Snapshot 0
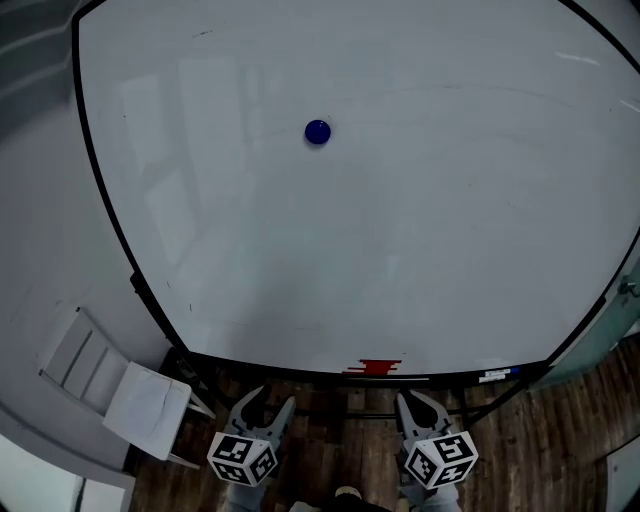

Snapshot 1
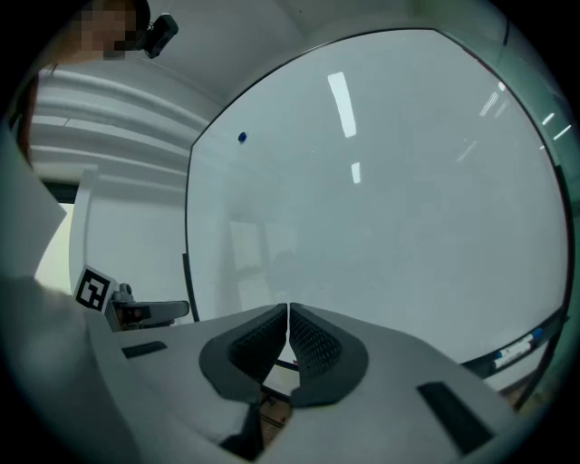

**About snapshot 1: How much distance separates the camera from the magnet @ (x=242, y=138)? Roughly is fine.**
The depth is 34 cm.

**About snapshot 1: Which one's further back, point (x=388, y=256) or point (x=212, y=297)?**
I think point (x=212, y=297).

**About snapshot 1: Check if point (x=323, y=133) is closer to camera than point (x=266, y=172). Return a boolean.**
True

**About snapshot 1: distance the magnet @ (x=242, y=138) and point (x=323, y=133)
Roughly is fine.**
I'd say 26 cm.

